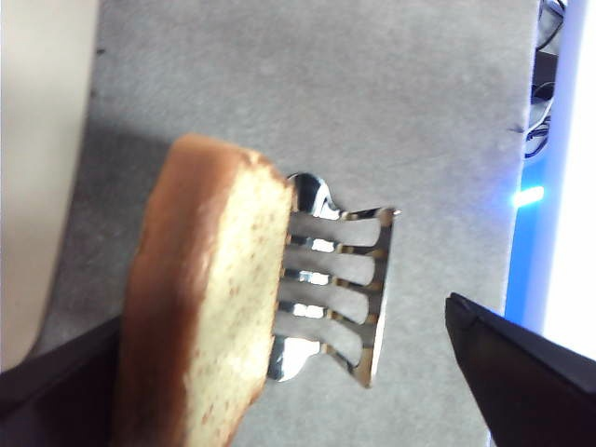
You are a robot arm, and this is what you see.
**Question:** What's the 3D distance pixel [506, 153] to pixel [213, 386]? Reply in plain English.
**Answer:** ~22.8 centimetres

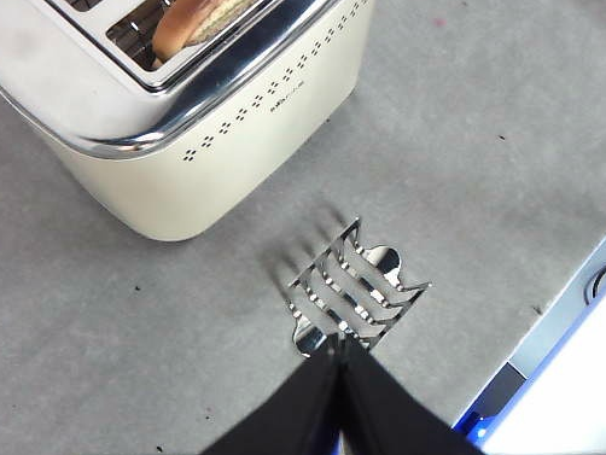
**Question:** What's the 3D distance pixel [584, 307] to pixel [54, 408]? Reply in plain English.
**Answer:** ~43.5 centimetres

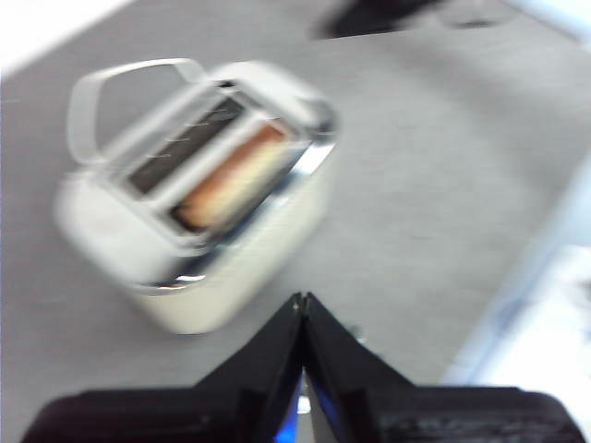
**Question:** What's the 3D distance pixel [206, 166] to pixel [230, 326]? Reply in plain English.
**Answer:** ~20.9 centimetres

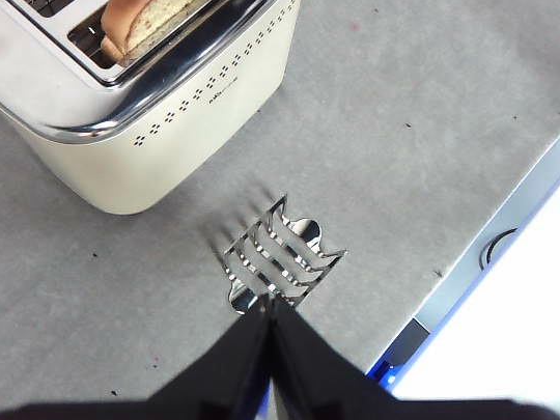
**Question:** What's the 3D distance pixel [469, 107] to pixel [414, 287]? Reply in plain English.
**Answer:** ~22.0 centimetres

